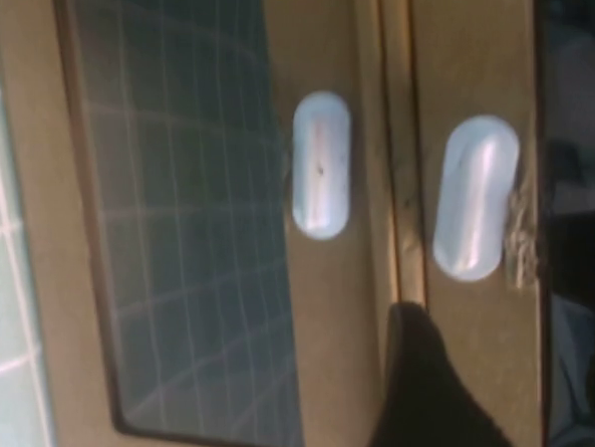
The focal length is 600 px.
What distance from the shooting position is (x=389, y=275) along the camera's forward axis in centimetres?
16.1

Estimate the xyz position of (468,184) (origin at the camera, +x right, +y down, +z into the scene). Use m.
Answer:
(0.041, -0.009, 0.147)

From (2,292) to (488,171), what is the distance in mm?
177

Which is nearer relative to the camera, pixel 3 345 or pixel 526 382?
pixel 526 382

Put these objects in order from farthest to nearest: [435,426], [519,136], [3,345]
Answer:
1. [3,345]
2. [519,136]
3. [435,426]

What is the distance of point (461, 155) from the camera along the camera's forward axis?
0.15 metres

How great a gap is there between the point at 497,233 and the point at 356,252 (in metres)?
0.04

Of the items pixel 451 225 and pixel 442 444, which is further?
pixel 451 225

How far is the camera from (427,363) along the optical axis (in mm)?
72

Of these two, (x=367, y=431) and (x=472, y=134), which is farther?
(x=472, y=134)

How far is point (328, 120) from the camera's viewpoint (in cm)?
15.8

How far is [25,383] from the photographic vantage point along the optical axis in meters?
0.23

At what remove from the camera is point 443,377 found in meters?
0.06

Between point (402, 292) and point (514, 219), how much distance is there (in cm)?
3.3

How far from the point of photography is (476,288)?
15.4cm

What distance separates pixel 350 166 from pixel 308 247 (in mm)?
26

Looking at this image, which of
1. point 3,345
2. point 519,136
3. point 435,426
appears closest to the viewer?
point 435,426

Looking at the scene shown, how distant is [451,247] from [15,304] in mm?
165

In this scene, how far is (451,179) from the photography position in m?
0.15

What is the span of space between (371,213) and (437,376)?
0.10 m

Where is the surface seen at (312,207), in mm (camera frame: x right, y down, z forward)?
(4, -4, 163)

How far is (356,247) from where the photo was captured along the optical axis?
0.537 ft

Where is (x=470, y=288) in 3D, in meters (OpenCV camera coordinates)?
(0.043, 0.016, 0.154)
